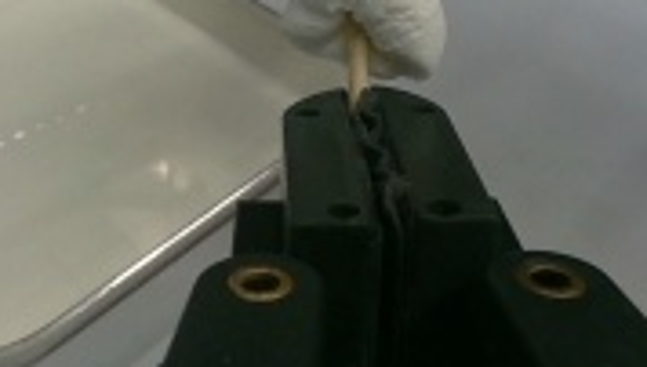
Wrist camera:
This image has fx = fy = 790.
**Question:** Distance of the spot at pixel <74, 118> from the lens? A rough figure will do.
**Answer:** 9 inches

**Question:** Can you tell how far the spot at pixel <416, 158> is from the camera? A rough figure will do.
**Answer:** 4 inches

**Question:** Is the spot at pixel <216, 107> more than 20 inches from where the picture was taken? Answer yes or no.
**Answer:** No

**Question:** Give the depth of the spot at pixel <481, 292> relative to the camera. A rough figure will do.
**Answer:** 3 inches

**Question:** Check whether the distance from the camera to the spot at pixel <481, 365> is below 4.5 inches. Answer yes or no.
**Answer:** Yes

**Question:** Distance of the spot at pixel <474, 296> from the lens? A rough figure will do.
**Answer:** 3 inches

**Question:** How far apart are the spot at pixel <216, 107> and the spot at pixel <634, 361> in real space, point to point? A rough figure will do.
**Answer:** 8 inches

